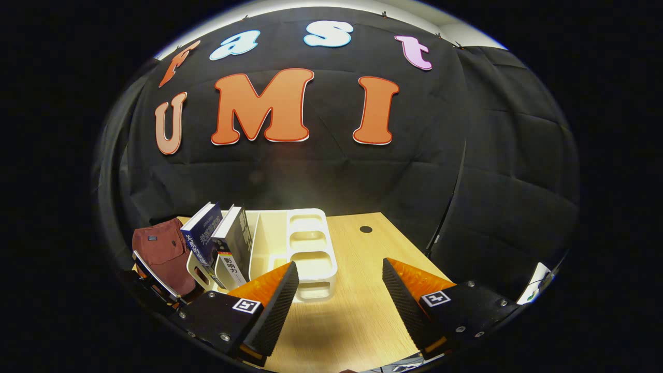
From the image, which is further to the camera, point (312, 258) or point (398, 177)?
point (398, 177)

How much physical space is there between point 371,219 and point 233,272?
61.9cm

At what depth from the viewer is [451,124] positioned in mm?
601

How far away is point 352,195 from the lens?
69.6 cm

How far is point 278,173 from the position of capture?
584 millimetres

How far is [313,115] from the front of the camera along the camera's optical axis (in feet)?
1.652

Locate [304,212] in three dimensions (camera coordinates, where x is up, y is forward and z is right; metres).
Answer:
(-0.069, 0.467, -0.080)

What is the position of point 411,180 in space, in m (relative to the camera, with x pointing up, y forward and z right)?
(0.053, 0.704, 0.361)

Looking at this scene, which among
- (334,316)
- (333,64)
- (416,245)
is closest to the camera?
(334,316)

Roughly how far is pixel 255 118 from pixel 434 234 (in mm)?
1105

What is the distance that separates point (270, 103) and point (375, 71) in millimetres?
408

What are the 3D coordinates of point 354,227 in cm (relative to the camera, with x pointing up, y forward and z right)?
(-17.6, 69.1, 9.5)

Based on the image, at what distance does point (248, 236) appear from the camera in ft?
1.280

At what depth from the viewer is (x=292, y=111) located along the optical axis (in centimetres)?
48.0

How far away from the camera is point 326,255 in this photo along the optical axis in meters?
0.347

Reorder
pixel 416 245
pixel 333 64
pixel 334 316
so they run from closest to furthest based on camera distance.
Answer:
pixel 334 316, pixel 333 64, pixel 416 245

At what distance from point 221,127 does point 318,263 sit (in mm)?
578

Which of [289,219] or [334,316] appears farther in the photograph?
[289,219]

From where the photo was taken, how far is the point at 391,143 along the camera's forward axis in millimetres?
605

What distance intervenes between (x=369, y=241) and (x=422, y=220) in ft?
1.387

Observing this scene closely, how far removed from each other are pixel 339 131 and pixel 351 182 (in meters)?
0.233

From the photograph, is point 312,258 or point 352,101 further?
point 352,101

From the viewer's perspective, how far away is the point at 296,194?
0.639 meters
